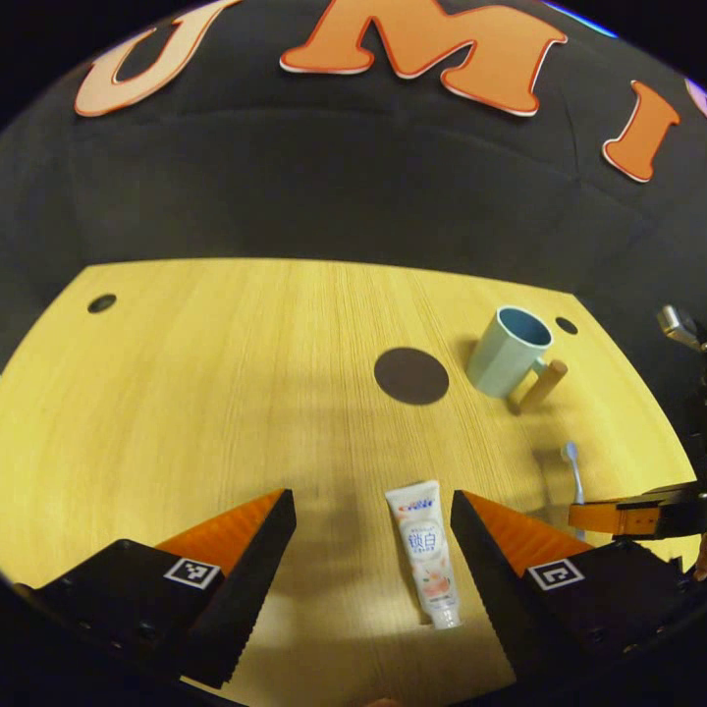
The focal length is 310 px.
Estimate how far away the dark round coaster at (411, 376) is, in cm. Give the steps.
Real size ≈ 9.0 cm
Edge pixels: (374, 376), (447, 376)
Size in pixels = 447 - 374 = 73 px
Distance = focal length * real size / size in pixels = 310 * 9.0 / 73 = 38.2 cm
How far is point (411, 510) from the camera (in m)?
0.242
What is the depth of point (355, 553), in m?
0.213
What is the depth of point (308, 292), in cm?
46.3
